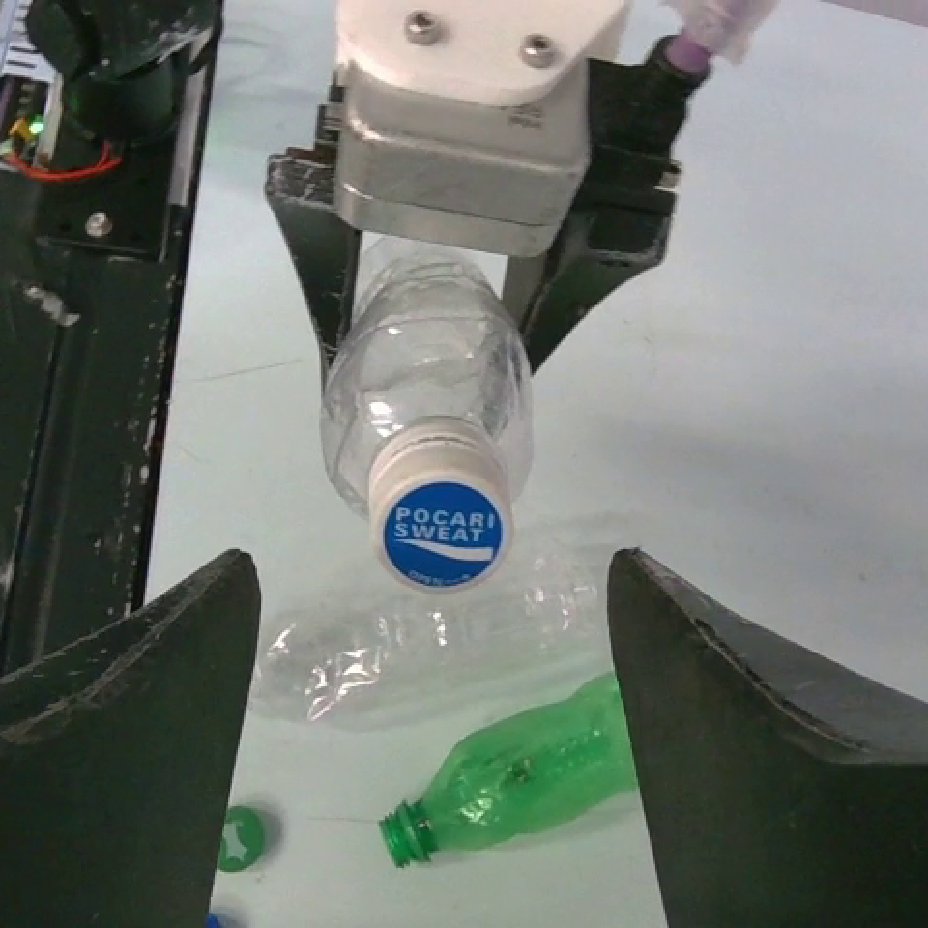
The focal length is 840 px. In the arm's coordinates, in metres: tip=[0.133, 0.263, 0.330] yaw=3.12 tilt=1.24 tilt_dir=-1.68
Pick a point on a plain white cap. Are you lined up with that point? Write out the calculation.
Plain white cap: pixel (441, 449)
Going straight down, the gripper lands at: (405, 589)
Error right in the image ≈ 0.005 m
Error up in the image ≈ 0.027 m
Image right, in the arm's axes = (cos(yaw), sin(yaw)) = (cos(3.12), sin(3.12)) = (-1.000, 0.022)
Image up, in the arm's axes = (-sin(yaw), cos(yaw)) = (-0.022, -1.000)
Move = error right * image right + error up * image up = 0.005 * (-1.000, 0.022) + 0.027 * (-0.022, -1.000) = (-0.006, -0.027) m
New position = tip + move = (0.133, 0.263) + (-0.006, -0.027) = (0.127, 0.236) m
Distance to move = sqrt((-0.006)^2 + (-0.027)^2) = 0.028 m
Lined up (within 0.02 m)? 0.028 >= 0.02, so no
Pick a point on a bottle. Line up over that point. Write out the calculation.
Bottle: pixel (538, 764)
Going straight down, the gripper lands at: (405, 589)
Error right in the image ≈ 0.121 m
Error up in the image ≈ -0.033 m
Image right, in the arm's axes = (cos(yaw), sin(yaw)) = (cos(3.12), sin(3.12)) = (-1.000, 0.022)
Image up, in the arm's axes = (-sin(yaw), cos(yaw)) = (-0.022, -1.000)
Move = error right * image right + error up * image up = 0.121 * (-1.000, 0.022) + (-0.033) * (-0.022, -1.000) = (-0.120, 0.036) m
New position = tip + move = (0.133, 0.263) + (-0.120, 0.036) = (0.013, 0.299) m
Distance to move = sqrt((-0.120)^2 + 0.036^2) = 0.125 m
Lined up before the move (within 0.02 m)? 0.125 >= 0.02, so no
